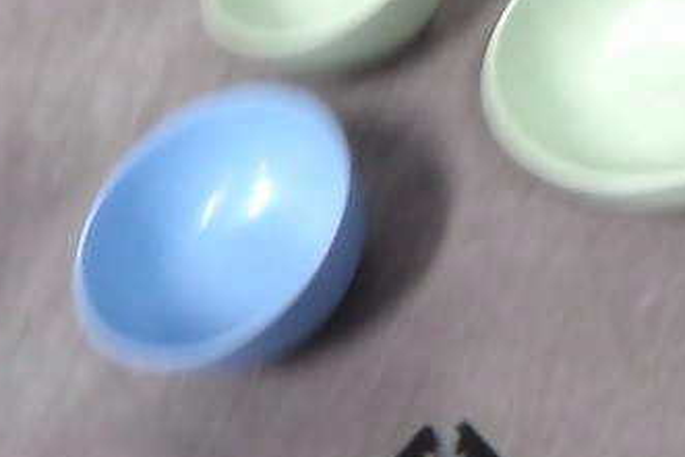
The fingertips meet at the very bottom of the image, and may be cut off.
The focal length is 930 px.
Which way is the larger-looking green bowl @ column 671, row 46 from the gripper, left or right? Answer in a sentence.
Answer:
The lateral correction needed for the larger-looking green bowl @ column 671, row 46 is to the right.
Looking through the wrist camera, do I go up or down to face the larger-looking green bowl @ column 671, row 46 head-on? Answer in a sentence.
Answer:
From the wrist cam's viewpoint, getting the tool on the larger-looking green bowl @ column 671, row 46 means going up.
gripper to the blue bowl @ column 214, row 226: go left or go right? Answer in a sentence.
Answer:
In the photo, the blue bowl @ column 214, row 226 is found to the left of the gripper.
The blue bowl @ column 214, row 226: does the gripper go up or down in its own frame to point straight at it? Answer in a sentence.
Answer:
In gripper coordinates, the vertical direction toward the blue bowl @ column 214, row 226 is down.
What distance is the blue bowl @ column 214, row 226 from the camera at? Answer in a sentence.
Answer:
The camera is separated from the blue bowl @ column 214, row 226 by 18.2 inches.
